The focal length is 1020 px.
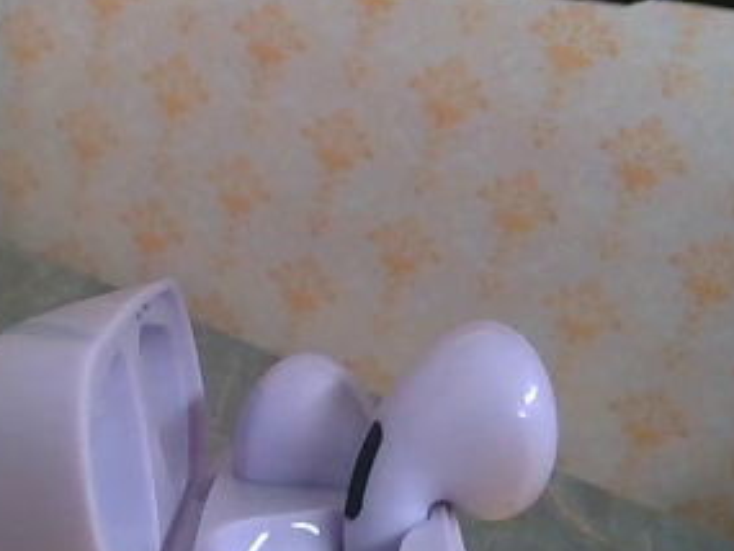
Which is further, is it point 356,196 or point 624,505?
point 356,196

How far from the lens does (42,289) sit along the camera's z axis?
2.551ft

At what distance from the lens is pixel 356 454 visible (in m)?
0.08

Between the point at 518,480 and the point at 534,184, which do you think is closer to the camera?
the point at 518,480

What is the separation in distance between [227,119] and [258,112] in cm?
2.8

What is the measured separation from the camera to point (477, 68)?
0.71 meters

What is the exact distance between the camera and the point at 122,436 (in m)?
0.07

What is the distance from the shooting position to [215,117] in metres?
0.79

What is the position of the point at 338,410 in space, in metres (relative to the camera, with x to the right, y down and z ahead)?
(-0.002, 0.011, 0.082)

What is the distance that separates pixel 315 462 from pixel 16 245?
0.80 m

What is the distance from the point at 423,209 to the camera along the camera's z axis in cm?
75.7

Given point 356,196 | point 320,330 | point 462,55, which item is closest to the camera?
point 462,55

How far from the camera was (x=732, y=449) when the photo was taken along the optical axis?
29.18 inches

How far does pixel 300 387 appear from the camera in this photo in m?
0.08

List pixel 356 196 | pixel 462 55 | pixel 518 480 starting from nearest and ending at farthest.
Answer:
pixel 518 480 → pixel 462 55 → pixel 356 196

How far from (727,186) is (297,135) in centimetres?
30.9

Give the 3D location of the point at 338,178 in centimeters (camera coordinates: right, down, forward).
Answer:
(-2.2, -7.3, 77.1)

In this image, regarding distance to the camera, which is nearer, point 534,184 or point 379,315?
point 534,184

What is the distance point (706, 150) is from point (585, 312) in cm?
14.3

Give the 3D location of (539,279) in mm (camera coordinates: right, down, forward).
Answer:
(125, 3, 746)

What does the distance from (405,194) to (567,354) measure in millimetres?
169

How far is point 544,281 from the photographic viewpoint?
29.34 inches
